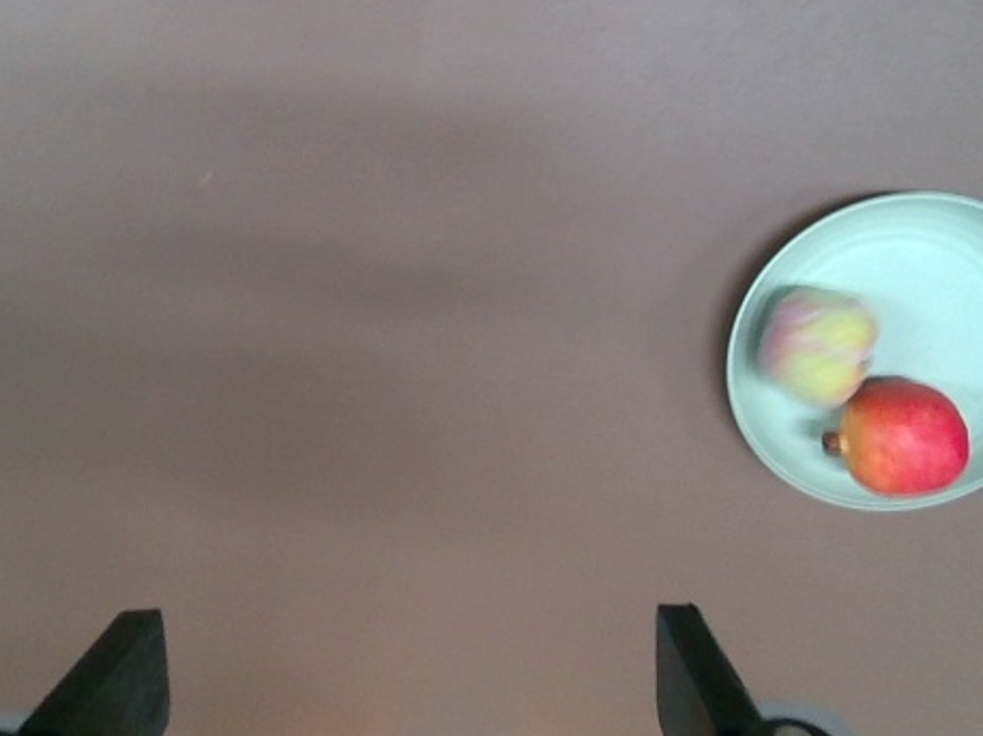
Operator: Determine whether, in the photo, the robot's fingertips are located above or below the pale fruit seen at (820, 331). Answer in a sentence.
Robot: The robot's fingertips appear below the pale fruit seen at (820, 331) in the photo.
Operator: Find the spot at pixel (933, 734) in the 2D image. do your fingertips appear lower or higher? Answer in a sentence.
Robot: The fingertips are higher in the 2D image.
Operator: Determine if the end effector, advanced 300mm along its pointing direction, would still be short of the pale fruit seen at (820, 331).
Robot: Yes.
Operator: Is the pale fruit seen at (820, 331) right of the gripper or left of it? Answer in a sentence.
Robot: In this image, the pale fruit seen at (820, 331) sits on the gripper's right.
